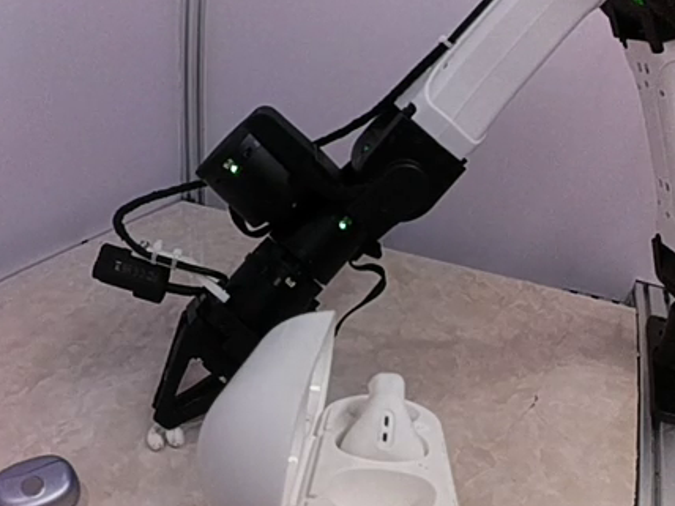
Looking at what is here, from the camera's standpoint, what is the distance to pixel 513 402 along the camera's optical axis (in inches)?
17.86

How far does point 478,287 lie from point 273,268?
350 millimetres

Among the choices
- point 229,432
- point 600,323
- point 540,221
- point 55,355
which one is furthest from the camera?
point 540,221

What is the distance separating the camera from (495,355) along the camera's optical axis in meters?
0.52

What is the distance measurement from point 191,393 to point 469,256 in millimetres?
509

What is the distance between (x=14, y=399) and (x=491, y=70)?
1.490 feet

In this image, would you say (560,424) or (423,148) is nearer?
(423,148)

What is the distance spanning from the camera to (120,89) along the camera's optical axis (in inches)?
30.19

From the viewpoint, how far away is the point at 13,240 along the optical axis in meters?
0.65

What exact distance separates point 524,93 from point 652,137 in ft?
0.98

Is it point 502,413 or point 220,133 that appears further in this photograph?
point 220,133

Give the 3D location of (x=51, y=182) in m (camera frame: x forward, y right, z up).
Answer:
(0.691, -0.392, 0.098)

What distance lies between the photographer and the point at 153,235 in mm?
761

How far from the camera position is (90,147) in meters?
0.74

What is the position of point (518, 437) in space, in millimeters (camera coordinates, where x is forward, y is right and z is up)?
(413, 144, -147)

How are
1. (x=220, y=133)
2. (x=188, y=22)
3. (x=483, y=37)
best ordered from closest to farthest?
(x=483, y=37)
(x=188, y=22)
(x=220, y=133)

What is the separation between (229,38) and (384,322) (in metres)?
0.55

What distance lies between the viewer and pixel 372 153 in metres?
0.37

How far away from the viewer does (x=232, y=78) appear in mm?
870

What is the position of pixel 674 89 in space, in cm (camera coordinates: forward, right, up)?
(34.9, 24.8, 12.4)

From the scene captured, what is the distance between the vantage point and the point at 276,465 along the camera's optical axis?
66 mm

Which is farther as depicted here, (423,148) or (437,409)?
(437,409)

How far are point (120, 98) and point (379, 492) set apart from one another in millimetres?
821
